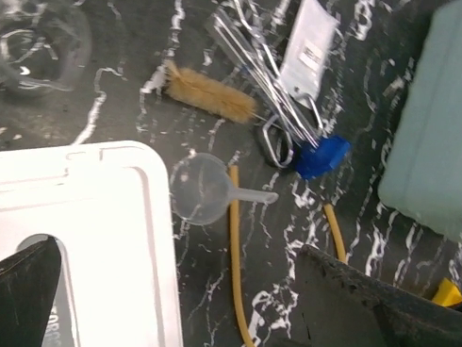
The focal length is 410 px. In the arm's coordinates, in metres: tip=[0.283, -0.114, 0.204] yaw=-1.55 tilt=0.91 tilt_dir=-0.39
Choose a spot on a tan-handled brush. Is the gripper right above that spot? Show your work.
Tan-handled brush: pixel (209, 91)
Where the gripper would land: (70, 214)
Error right in the image ≈ 0.109 m
Error up in the image ≈ 0.098 m
Image right, in the arm's axes = (cos(yaw), sin(yaw)) = (cos(-1.55), sin(-1.55)) = (0.021, -1.000)
Image up, in the arm's axes = (-sin(yaw), cos(yaw)) = (1.000, 0.021)
Move = error right × image right + error up × image up = 0.109 × (0.021, -1.000) + 0.098 × (1.000, 0.021) = (0.100, -0.107) m
Target = tip + move = (0.283, -0.114) + (0.100, -0.107) = (0.383, -0.221) m
Distance to move = √(0.100² + (-0.107)²) = 0.146 m
Lined up (within 0.02 m)? 0.146 ≥ 0.02, so no
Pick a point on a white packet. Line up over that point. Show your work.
White packet: pixel (309, 45)
Where the gripper would land: (70, 214)
Error right in the image ≈ 0.228 m
Error up in the image ≈ 0.155 m
Image right, in the arm's axes = (cos(yaw), sin(yaw)) = (cos(-1.55), sin(-1.55)) = (0.021, -1.000)
Image up, in the arm's axes = (-sin(yaw), cos(yaw)) = (1.000, 0.021)
Move = error right × image right + error up × image up = 0.228 × (0.021, -1.000) + 0.155 × (1.000, 0.021) = (0.160, -0.225) m
Target = tip + move = (0.283, -0.114) + (0.160, -0.225) = (0.443, -0.339) m
Distance to move = √(0.160² + (-0.225)²) = 0.276 m
Lined up before moving (within 0.02 m)? 0.276 ≥ 0.02, so no
